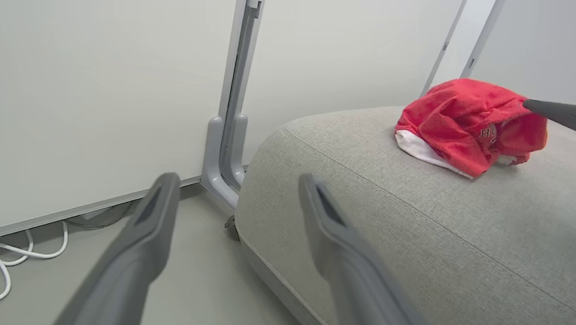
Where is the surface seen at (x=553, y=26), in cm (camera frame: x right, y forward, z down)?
(92.9, 116.9, -47.7)

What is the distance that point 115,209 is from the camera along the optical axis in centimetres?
70.2

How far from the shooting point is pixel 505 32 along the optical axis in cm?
127.4

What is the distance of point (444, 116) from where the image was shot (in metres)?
0.427

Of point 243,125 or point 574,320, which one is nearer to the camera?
point 574,320

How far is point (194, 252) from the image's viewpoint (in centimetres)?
66.4

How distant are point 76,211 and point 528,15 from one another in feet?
5.161

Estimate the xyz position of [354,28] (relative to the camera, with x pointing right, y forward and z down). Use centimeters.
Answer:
(19.1, 93.5, -38.8)

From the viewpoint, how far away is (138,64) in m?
0.541

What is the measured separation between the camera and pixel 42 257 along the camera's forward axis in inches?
21.31

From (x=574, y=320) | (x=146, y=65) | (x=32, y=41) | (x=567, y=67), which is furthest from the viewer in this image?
(x=567, y=67)

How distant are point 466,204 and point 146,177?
1.935 ft

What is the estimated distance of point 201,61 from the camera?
0.633m

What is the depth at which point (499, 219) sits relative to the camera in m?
0.361

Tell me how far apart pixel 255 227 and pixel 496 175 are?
13.97 inches

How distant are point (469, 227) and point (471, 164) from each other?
0.317 feet

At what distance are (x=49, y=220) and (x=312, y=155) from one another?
51.0cm

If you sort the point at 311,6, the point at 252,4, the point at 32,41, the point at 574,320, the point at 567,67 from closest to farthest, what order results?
the point at 574,320, the point at 32,41, the point at 252,4, the point at 311,6, the point at 567,67

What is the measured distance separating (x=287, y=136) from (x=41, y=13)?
40.3 centimetres

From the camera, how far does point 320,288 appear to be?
1.481ft

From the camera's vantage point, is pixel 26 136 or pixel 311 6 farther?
pixel 311 6

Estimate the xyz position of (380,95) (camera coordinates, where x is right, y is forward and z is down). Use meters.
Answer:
(0.351, 1.255, -0.257)

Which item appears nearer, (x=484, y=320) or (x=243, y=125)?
(x=484, y=320)
